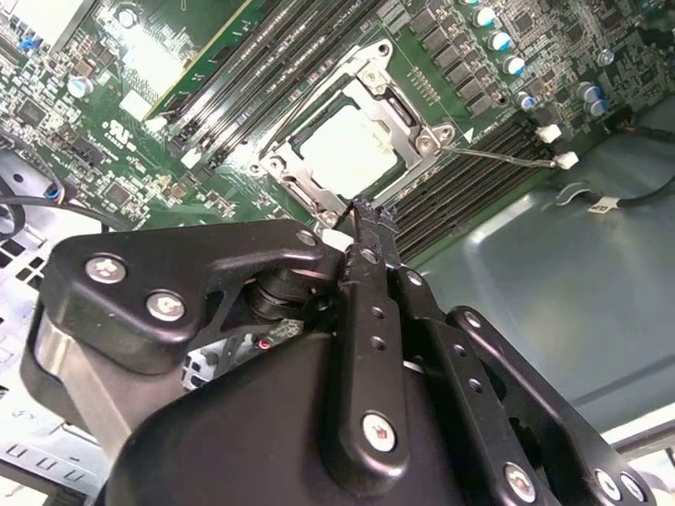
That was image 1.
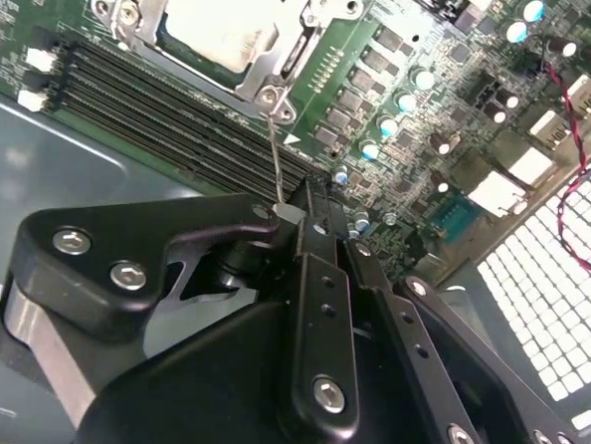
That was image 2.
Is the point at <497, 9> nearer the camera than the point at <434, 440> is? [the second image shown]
No.
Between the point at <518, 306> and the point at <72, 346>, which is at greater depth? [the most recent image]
point at <518, 306>
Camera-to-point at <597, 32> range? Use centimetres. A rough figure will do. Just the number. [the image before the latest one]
20
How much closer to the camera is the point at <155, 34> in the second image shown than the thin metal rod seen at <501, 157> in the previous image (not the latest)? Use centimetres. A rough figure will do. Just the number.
6
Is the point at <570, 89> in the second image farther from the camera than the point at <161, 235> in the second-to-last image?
Yes.
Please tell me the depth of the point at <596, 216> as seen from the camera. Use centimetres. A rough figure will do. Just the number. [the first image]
21
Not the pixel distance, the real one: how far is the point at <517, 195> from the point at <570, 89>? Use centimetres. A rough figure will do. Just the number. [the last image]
5
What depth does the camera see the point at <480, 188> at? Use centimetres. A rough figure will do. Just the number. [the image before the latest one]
24
